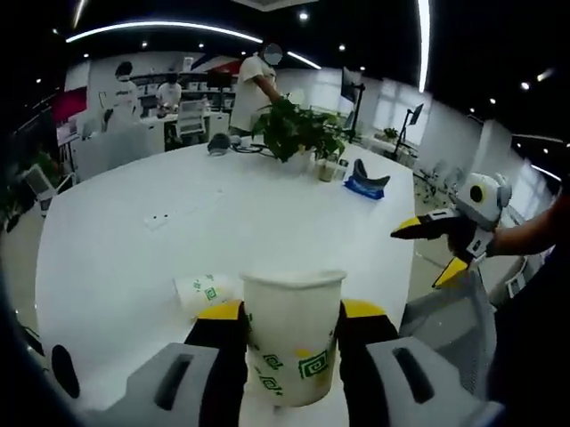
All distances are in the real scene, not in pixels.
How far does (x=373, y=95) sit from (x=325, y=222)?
18.706 feet

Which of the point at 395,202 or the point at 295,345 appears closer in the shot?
the point at 295,345

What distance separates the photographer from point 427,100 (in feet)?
11.286

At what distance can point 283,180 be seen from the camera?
2.392ft

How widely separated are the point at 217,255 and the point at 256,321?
12.36 inches

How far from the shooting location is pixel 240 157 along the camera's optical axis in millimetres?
884

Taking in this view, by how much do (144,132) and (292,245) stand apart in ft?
3.144

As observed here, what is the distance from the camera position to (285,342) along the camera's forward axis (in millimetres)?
75

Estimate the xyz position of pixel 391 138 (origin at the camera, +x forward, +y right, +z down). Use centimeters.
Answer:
(348.2, 224.7, -165.0)

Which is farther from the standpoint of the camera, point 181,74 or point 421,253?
point 181,74

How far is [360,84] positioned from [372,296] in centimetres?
222.4

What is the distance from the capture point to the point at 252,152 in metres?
0.964

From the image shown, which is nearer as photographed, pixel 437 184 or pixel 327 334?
pixel 327 334

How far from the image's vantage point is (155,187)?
1.754ft

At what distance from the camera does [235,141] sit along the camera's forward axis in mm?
1021

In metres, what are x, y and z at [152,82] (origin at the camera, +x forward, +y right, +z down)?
(2.721, -3.231, -3.097)

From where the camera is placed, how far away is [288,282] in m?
0.079

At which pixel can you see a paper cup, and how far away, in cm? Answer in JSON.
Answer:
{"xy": [292, 334], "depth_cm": 7.4}
